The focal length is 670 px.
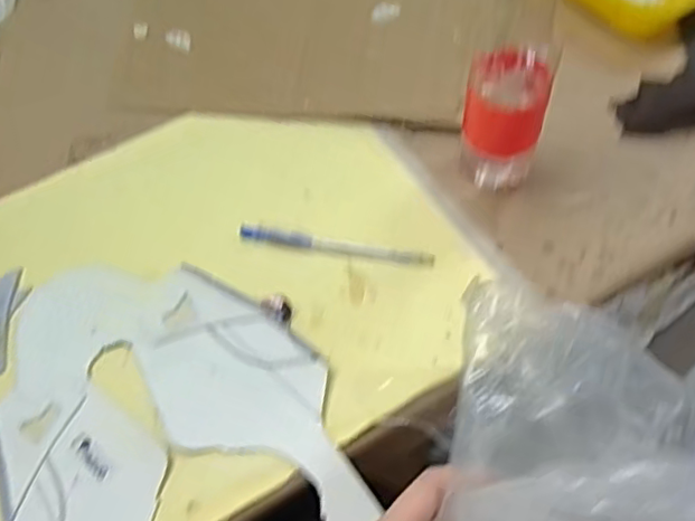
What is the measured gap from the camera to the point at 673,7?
0.573 m

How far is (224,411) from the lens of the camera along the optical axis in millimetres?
424

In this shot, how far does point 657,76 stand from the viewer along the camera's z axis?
539 millimetres

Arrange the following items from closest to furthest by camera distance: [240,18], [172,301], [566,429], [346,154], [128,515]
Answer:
[566,429] < [128,515] < [172,301] < [346,154] < [240,18]

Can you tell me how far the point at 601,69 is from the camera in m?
0.545

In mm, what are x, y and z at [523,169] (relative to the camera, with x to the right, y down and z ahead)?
(132, -68, 501)

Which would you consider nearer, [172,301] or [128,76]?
[172,301]

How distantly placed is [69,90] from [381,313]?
14.09 inches

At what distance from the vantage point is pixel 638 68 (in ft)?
1.785

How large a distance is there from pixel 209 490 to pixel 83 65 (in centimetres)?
41.2

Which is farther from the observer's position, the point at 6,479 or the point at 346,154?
the point at 346,154

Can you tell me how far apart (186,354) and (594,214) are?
0.303 metres

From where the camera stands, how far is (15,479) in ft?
1.322

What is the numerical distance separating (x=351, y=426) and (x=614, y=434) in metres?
0.166

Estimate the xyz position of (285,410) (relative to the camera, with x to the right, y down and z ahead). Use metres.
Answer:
(-0.038, 0.094, 0.417)

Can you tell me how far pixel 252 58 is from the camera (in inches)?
22.47

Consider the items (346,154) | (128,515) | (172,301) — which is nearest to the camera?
(128,515)

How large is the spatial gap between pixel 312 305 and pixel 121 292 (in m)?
0.133

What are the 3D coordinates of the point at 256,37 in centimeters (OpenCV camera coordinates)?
(-7.6, -18.9, 58.2)

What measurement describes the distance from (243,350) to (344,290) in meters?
0.081

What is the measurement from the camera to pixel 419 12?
57.4 centimetres

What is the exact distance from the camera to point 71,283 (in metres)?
0.476

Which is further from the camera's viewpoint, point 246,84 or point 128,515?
point 246,84
